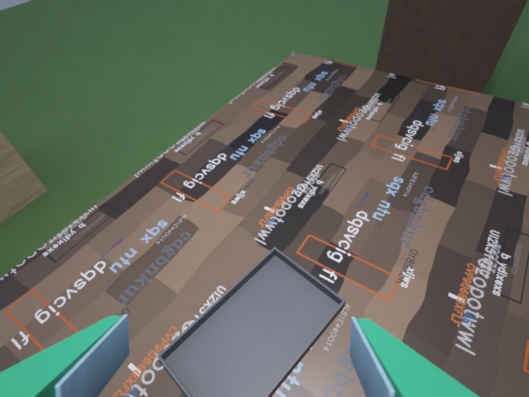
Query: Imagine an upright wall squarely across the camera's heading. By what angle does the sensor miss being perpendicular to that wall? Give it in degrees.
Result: 43 degrees.
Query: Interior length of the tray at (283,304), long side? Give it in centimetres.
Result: 17.6cm.
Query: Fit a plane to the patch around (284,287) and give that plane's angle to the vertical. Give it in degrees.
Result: 90 degrees.
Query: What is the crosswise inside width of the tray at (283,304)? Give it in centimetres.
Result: 10.4cm.
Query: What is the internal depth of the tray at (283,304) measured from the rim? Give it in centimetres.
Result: 1.4cm.
